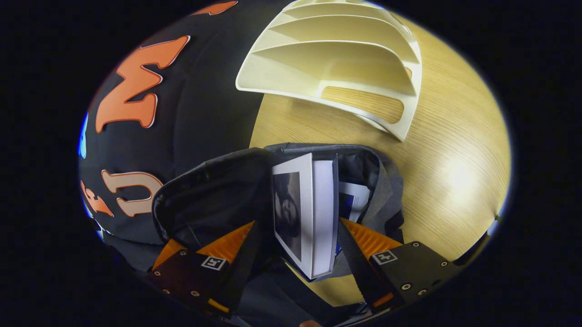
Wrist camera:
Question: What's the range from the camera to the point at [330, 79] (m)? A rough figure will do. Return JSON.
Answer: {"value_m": 0.25}

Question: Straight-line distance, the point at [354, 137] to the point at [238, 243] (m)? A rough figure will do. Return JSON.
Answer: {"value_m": 0.24}

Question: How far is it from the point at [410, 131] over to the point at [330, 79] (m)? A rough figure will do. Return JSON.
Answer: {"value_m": 0.20}

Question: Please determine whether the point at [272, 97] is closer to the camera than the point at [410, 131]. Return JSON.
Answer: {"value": false}

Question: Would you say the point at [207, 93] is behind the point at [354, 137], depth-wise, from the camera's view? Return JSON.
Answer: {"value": true}

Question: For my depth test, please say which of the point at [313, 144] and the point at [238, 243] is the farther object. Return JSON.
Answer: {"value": "point at [313, 144]"}

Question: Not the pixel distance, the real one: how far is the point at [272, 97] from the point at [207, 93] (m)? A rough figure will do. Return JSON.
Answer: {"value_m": 0.22}

